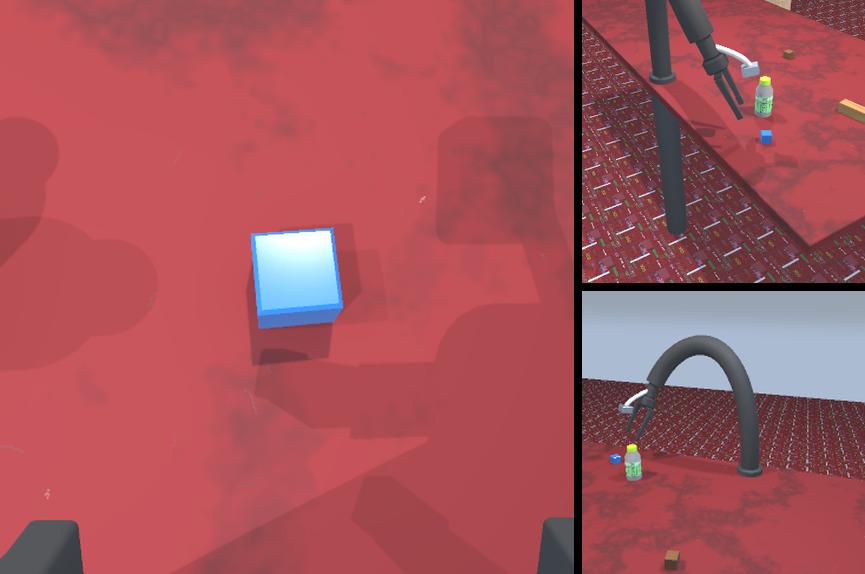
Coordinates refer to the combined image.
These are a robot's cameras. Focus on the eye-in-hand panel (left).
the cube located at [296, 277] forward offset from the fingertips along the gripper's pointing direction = 0.085 m
